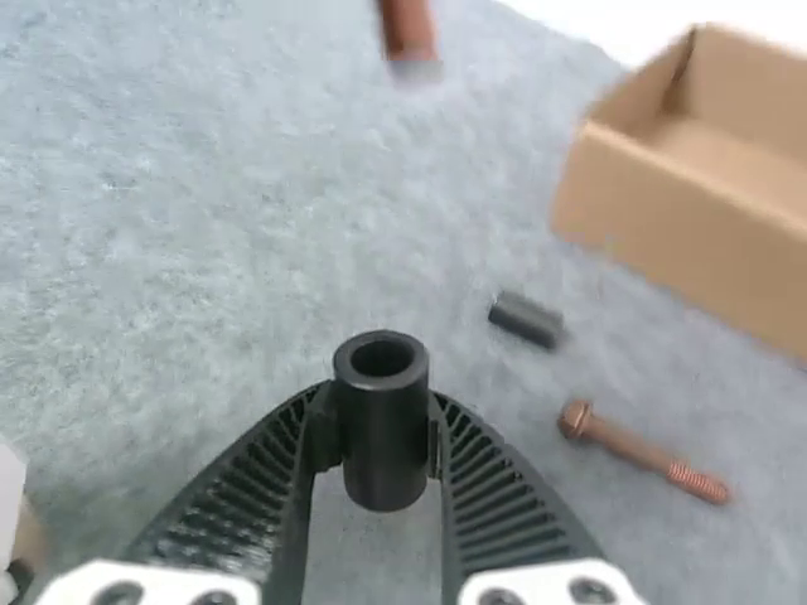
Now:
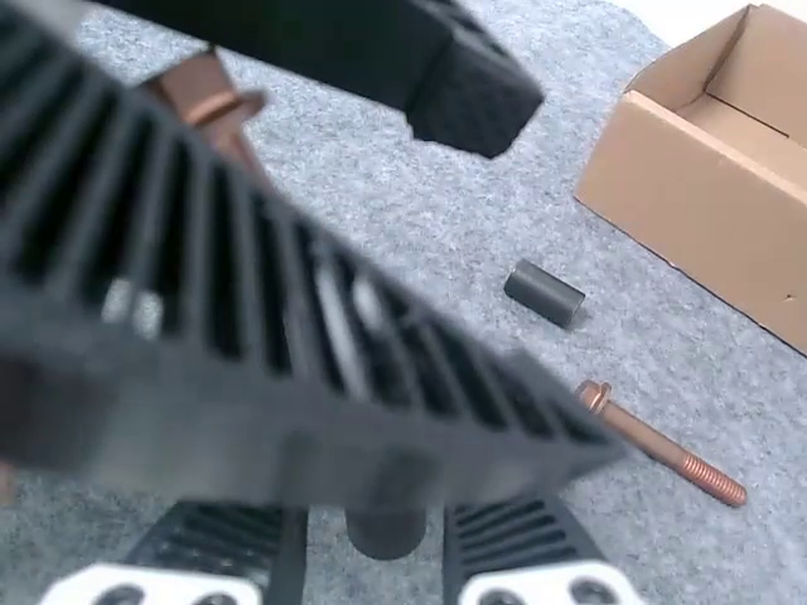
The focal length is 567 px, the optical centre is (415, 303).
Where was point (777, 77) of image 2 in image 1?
[732, 90]
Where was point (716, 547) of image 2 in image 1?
[705, 546]
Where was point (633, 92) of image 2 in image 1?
[592, 125]
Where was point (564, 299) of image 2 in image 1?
[546, 324]
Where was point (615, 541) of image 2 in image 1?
[609, 545]
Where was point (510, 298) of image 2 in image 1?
[494, 326]
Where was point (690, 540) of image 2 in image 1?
[680, 541]
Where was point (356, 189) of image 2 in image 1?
[343, 239]
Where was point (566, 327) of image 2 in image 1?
[550, 348]
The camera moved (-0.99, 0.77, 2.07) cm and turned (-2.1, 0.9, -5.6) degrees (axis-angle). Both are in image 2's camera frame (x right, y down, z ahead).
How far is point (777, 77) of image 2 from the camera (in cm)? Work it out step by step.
In image 1: (732, 90)
Lens distortion: small
Corrected for the turn = (732, 90) rotated by (2.1, -0.9, 5.6) degrees = (745, 100)
Disparity in x = 745 - 777 = -32 px
Pixels from centre = 745 - 415 = 330 px
Depth = (focal length * move right - pixels from centre * move ahead) / disparity = (567 * (-0.99) - 330 * 2.07) / (-32) = (-561.33 - 683.1) / (-32) = -1244.43 / (-32) = 38.9 cm
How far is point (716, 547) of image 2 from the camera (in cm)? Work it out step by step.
In image 1: (705, 546)
Lens distortion: small
Corrected for the turn = (705, 546) rotated by (2.1, -0.9, 5.6) degrees = (666, 546)
Disparity in x = 666 - 716 = -50 px
Pixels from centre = 666 - 415 = 251 px
Depth = (focal length * move right - pixels from centre * move ahead) / disparity = (567 * (-0.99) - 251 * 2.07) / (-50) = (-561.33 - 519.57) / (-50) = -1080.9 / (-50) = 21.6 cm
